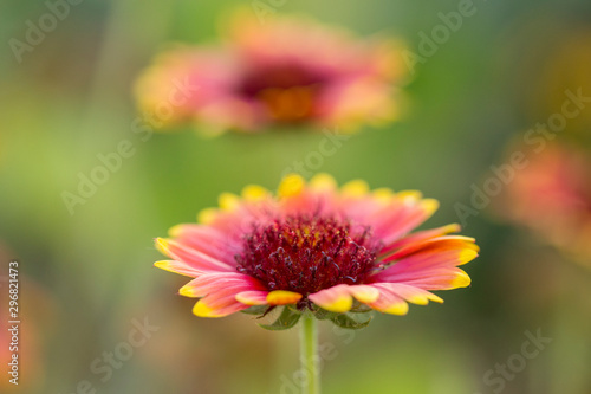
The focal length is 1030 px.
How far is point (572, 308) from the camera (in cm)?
30.1
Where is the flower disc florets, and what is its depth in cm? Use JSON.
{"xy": [307, 254], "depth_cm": 20.9}
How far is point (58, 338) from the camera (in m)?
0.317
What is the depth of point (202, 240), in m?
0.224
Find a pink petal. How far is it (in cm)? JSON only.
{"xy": [192, 257], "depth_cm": 21.0}
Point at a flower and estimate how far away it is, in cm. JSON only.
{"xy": [316, 250], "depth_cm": 21.2}
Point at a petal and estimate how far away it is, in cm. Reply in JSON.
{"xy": [219, 284], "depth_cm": 19.5}
